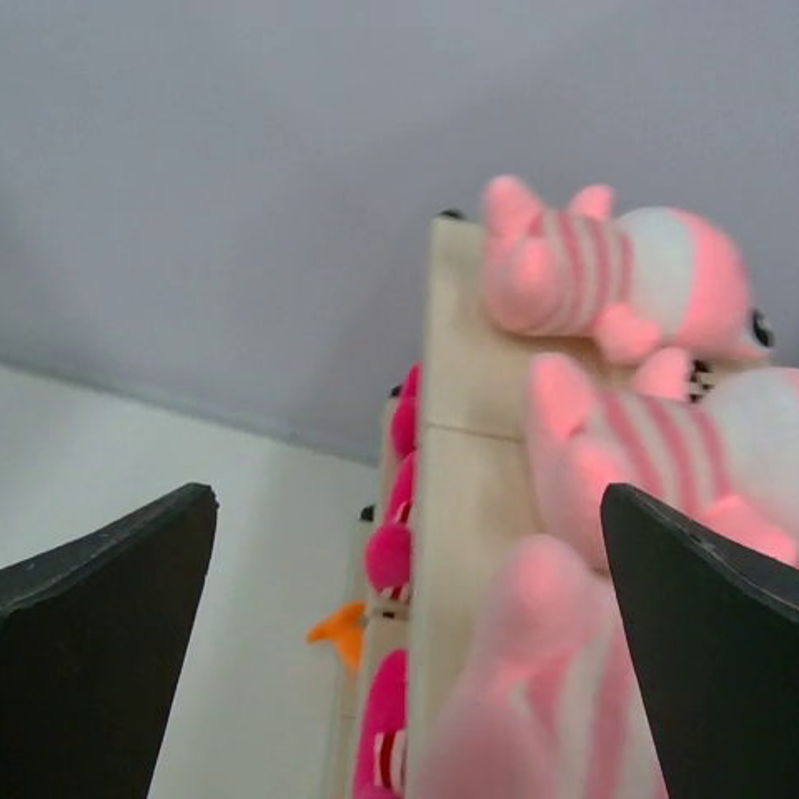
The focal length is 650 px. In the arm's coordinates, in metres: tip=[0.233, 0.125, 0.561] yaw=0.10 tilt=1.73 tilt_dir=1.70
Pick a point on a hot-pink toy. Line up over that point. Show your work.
Hot-pink toy: pixel (794, 461)
Going straight down, the gripper lands: below the image
Offset right in the image ≈ 0.158 m
Offset up in the image ≈ 0.072 m
Image right, in the arm's axes = (cos(yaw), sin(yaw)) = (cos(0.10), sin(0.10)) = (0.995, 0.100)
Image up, in the arm's axes = (-sin(yaw), cos(yaw)) = (-0.100, 0.995)
Move = offset right * image right + offset up * image up = 0.158 * (0.995, 0.100) + 0.072 * (-0.100, 0.995) = (0.150, 0.087) m
Target = tip + move = (0.233, 0.125) + (0.150, 0.087) = (0.383, 0.212) m
Length of the move = sqrt(0.150^2 + 0.087^2) = 0.173 m
Lined up before the move (within 0.02 m)? 0.173 >= 0.02, so no
